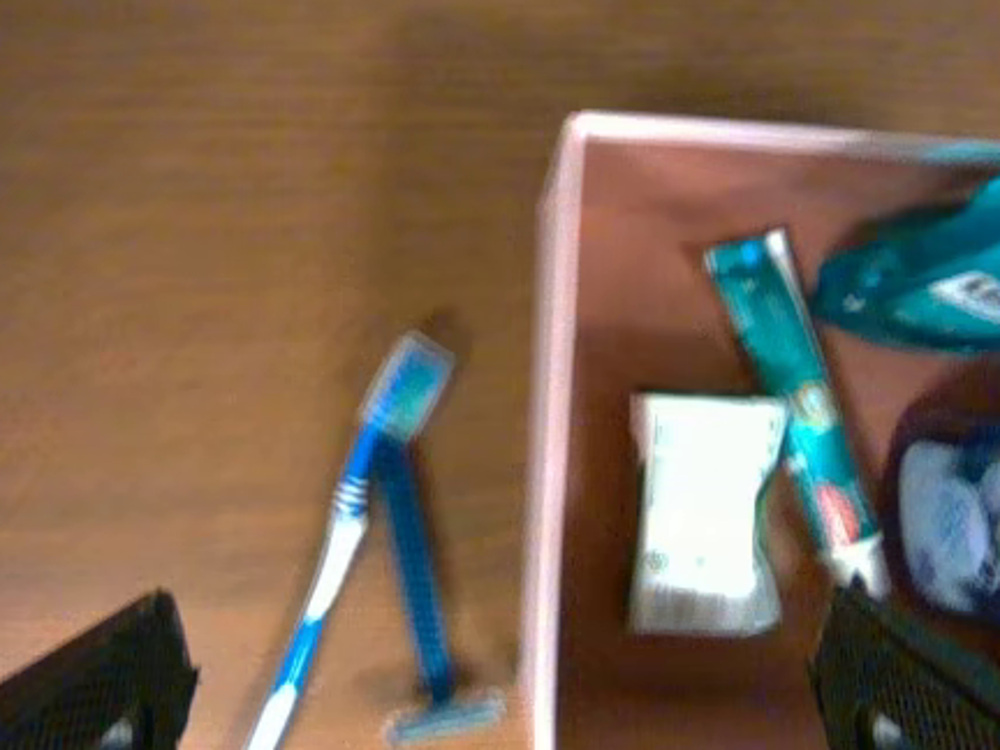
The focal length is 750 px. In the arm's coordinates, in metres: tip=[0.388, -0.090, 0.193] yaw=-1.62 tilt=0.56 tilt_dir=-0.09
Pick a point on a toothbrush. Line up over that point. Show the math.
Toothbrush: pixel (410, 376)
Where the gripper would land: (493, 502)
Error right in the picture ≈ -0.033 m
Error up in the picture ≈ 0.049 m
Picture right, in the arm's axes = (cos(yaw), sin(yaw)) = (cos(-1.62), sin(-1.62)) = (-0.049, -0.999)
Picture up, in the arm's axes = (-sin(yaw), cos(yaw)) = (0.999, -0.049)
Move = error right × picture right + error up × picture up = -0.033 × (-0.049, -0.999) + 0.049 × (0.999, -0.049) = (0.051, 0.031) m
Goal = tip + move = (0.388, -0.090) + (0.051, 0.031) = (0.439, -0.059) m
Distance to move = √(0.051² + 0.031²) = 0.060 m
Lined up to begin with (within 0.02 m)? 0.060 ≥ 0.02, so no
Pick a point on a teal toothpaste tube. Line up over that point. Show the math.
Teal toothpaste tube: pixel (751, 267)
Where the gripper would land: (493, 502)
Error right in the picture ≈ 0.099 m
Error up in the picture ≈ 0.092 m
Picture right, in the arm's axes = (cos(yaw), sin(yaw)) = (cos(-1.62), sin(-1.62)) = (-0.049, -0.999)
Picture up, in the arm's axes = (-sin(yaw), cos(yaw)) = (0.999, -0.049)
Move = error right × picture right + error up × picture up = 0.099 × (-0.049, -0.999) + 0.092 × (0.999, -0.049) = (0.087, -0.103) m
Goal = tip + move = (0.388, -0.090) + (0.087, -0.103) = (0.475, -0.193) m
Distance to move = √(0.087² + (-0.103)²) = 0.135 m
Lined up to begin with (within 0.02 m)? 0.135 ≥ 0.02, so no
